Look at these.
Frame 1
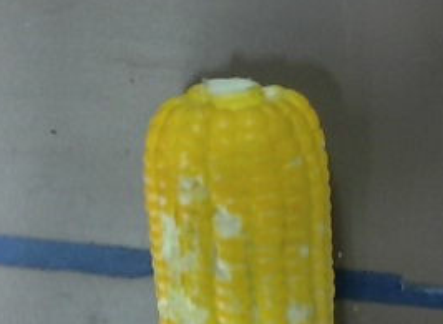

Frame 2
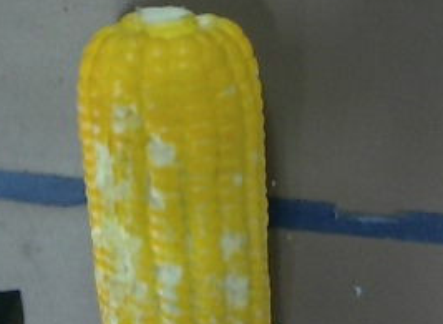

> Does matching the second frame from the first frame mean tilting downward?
Yes
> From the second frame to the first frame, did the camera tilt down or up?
Up
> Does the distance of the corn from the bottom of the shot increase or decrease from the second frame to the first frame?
Decrease
